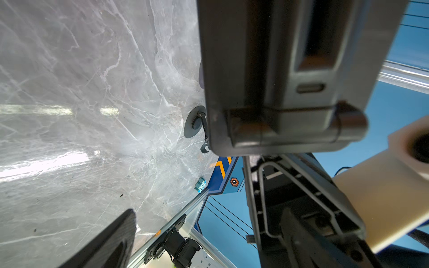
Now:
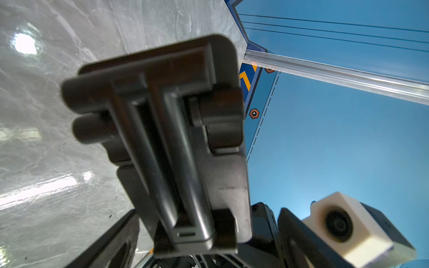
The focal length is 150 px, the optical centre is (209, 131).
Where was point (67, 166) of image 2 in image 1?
[80, 136]
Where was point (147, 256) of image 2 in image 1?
[152, 238]
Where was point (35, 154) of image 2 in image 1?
[46, 117]
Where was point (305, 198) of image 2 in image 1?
hidden
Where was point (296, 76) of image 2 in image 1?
hidden
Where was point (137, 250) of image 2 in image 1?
[143, 232]
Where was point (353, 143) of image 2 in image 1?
[377, 143]
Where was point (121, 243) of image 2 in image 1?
on the gripper
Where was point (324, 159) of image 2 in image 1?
[342, 157]
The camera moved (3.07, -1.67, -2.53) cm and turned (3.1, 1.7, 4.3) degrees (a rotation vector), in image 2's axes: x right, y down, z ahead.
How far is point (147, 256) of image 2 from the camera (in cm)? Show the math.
Same point in image 1: (152, 238)
Lens distortion: small, but non-square pixels can throw off triangulation
Estimated depth ≈ 46.7 cm
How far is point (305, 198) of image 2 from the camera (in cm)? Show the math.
Same point in image 1: hidden, so can't triangulate
Estimated depth ≈ 62.4 cm
